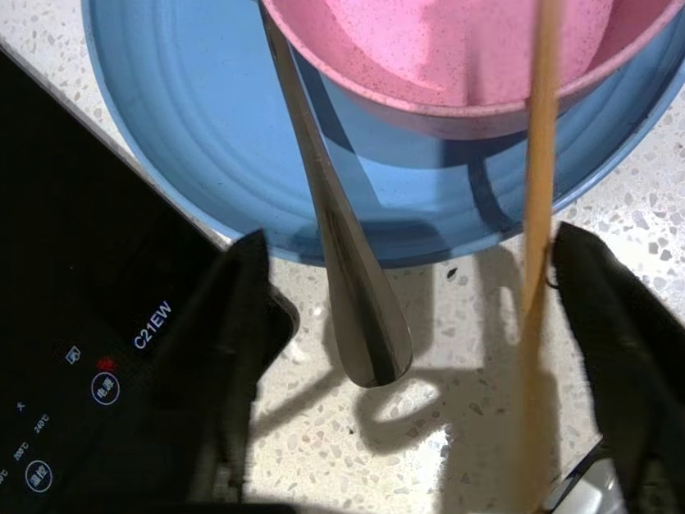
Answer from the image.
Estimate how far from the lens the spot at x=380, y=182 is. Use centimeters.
About 18.6 centimeters from the camera.
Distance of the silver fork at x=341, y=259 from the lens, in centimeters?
Roughly 15.6 centimeters.
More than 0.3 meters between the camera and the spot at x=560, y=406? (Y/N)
N
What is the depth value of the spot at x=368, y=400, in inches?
Its depth is about 7.4 inches.
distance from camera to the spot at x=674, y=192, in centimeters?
I'd estimate 16.3 centimeters.
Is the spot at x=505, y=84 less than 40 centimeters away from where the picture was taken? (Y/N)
Y
